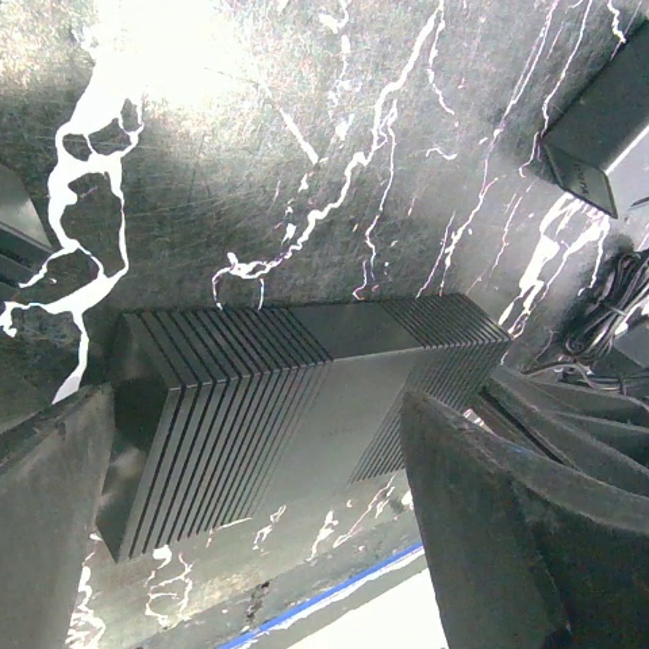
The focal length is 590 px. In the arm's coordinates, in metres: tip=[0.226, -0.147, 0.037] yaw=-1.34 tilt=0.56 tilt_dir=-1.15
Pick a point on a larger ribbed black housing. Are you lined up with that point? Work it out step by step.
Larger ribbed black housing: pixel (260, 391)
Going straight down, the gripper lands at: (254, 399)
Gap right in the picture ≈ 0.001 m
Gap up in the picture ≈ 0.004 m
Picture right, in the arm's axes = (cos(yaw), sin(yaw)) = (cos(-1.34), sin(-1.34)) = (0.229, -0.973)
Picture up, in the arm's axes = (-sin(yaw), cos(yaw)) = (0.973, 0.229)
Move = gap right × picture right + gap up × picture up = 0.001 × (0.229, -0.973) + 0.004 × (0.973, 0.229) = (0.004, 0.000) m
New position = tip + move = (0.226, -0.147) + (0.004, 0.000) = (0.230, -0.147) m
Length of the move = √(0.004² + 0.000²) = 0.004 m
Lined up (within 0.02 m)? 0.004 < 0.02, so yes
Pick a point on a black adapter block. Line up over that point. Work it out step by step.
Black adapter block: pixel (630, 129)
Going straight down, the gripper lands at: (254, 399)
Gap right in the picture ≈ 0.131 m
Gap up in the picture ≈ 0.041 m
Picture right, in the arm's axes = (cos(yaw), sin(yaw)) = (cos(-1.34), sin(-1.34)) = (0.229, -0.973)
Picture up, in the arm's axes = (-sin(yaw), cos(yaw)) = (0.973, 0.229)
Move = gap right × picture right + gap up × picture up = 0.131 × (0.229, -0.973) + 0.041 × (0.973, 0.229) = (0.070, -0.118) m
New position = tip + move = (0.226, -0.147) + (0.070, -0.118) = (0.296, -0.265) m
Length of the move = √(0.070² + (-0.118)²) = 0.137 m
Lined up to begin with (within 0.02 m)? 0.137 ≥ 0.02, so no
